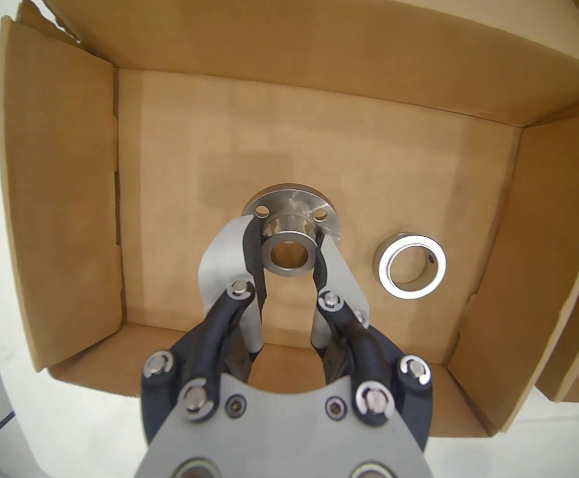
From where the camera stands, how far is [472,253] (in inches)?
7.07

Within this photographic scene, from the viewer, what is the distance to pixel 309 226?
4.99 inches

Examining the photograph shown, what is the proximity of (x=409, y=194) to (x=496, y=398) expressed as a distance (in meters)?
0.15

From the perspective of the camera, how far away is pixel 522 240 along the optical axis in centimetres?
15.4

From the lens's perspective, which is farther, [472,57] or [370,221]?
[370,221]

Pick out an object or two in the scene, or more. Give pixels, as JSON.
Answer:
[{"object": "shiny silver metal collar ring", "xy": [386, 268]}]

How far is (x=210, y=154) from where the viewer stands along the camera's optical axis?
0.552ft

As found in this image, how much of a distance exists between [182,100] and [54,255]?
0.13 meters

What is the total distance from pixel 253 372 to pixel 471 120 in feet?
0.79

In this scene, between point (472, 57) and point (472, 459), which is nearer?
point (472, 57)

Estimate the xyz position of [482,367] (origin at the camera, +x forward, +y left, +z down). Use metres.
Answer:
(0.167, -0.144, 0.096)

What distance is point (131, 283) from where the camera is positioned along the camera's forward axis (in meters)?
0.19

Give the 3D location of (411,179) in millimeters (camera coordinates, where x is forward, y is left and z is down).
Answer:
(171, -89, -43)

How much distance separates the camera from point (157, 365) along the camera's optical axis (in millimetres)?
69

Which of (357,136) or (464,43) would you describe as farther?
(357,136)

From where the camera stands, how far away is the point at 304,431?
0.174ft

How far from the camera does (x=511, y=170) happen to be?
166 millimetres

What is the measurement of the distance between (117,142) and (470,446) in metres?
0.45
